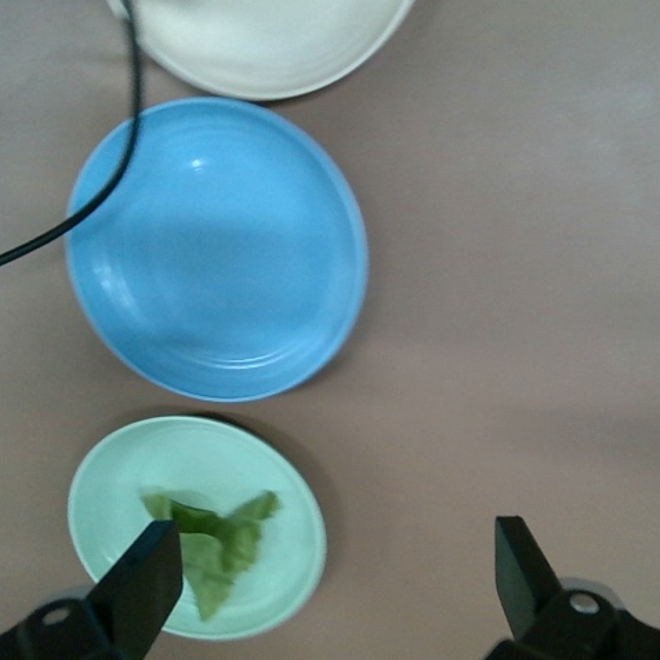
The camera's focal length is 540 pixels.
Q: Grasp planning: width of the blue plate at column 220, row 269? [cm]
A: Approx. 17.9 centimetres
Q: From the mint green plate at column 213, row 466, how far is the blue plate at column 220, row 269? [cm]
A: Approx. 15.1 centimetres
